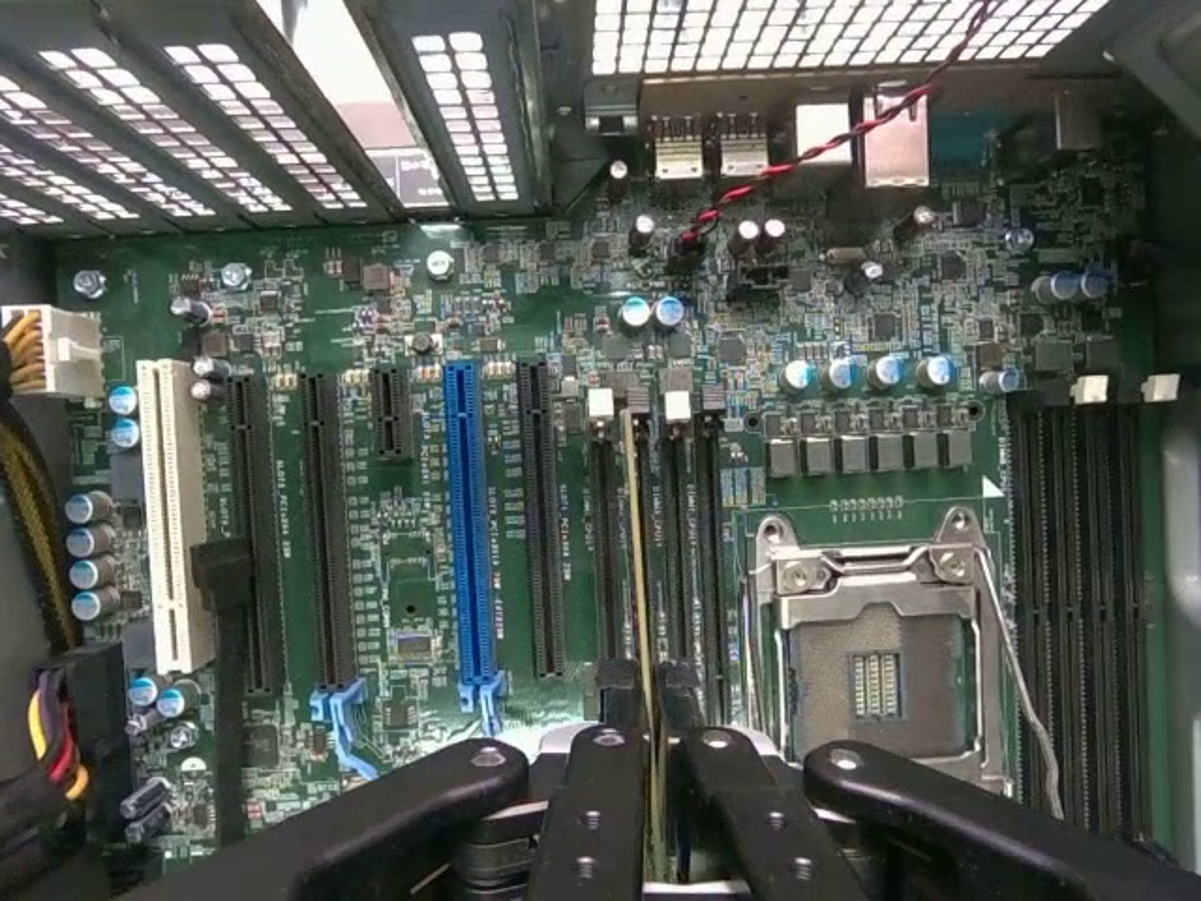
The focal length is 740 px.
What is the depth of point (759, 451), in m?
0.217
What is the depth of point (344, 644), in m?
0.212
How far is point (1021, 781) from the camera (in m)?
0.220
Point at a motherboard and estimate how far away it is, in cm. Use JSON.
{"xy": [511, 455], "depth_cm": 21.5}
